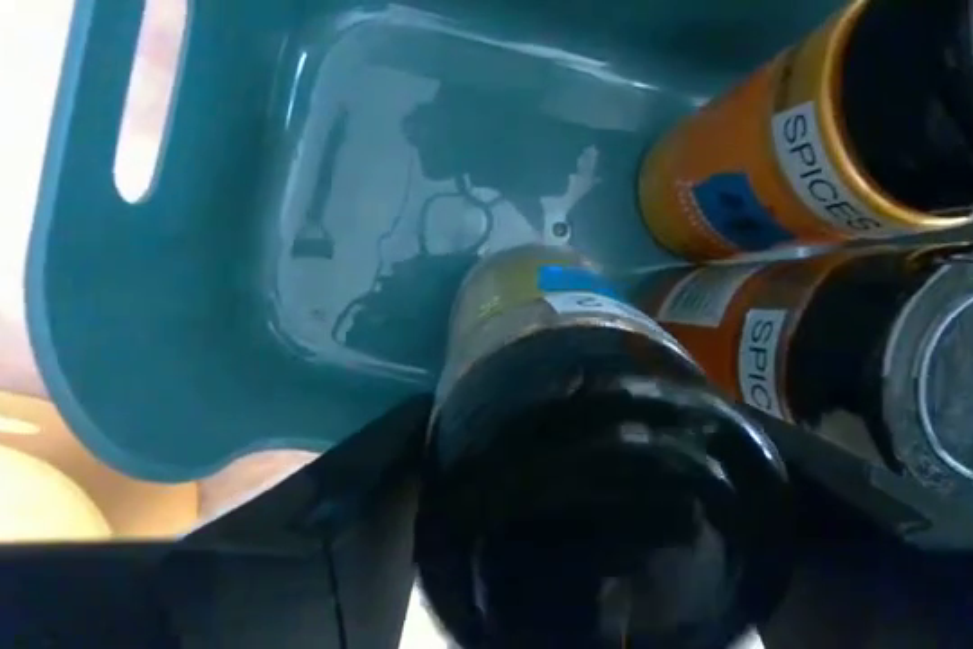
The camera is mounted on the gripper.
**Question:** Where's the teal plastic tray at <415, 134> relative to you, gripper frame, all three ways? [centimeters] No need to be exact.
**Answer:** left 4 cm, up 5 cm, forward 9 cm

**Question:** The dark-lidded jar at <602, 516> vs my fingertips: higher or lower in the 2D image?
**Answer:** lower

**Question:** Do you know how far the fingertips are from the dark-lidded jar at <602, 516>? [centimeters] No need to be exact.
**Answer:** around 5 cm

